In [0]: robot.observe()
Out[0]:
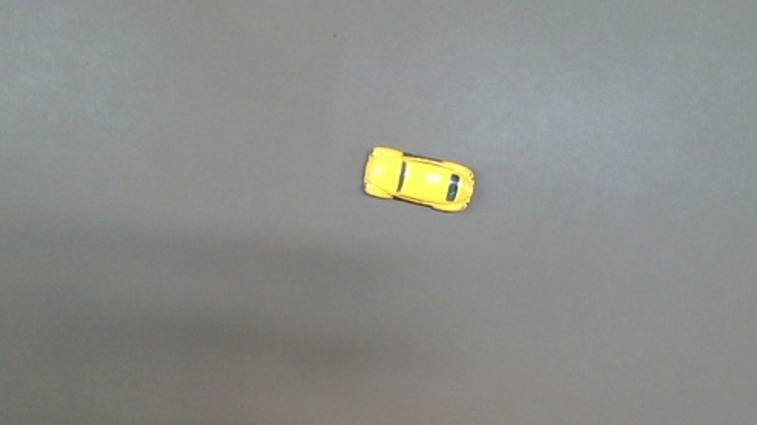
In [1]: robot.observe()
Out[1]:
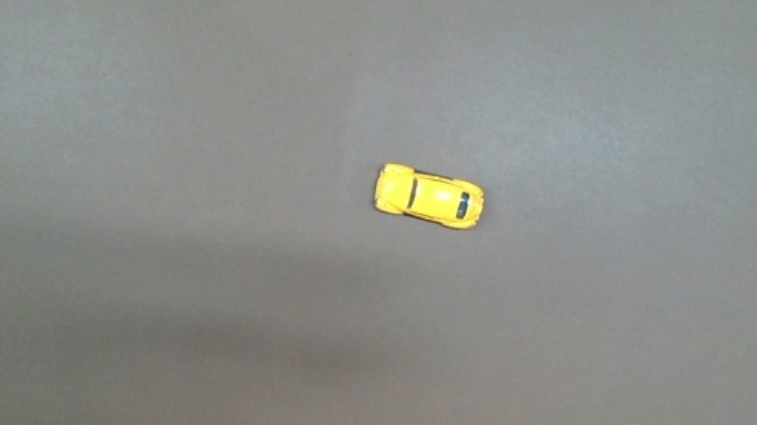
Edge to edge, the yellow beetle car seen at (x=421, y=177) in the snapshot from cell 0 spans 42mm.
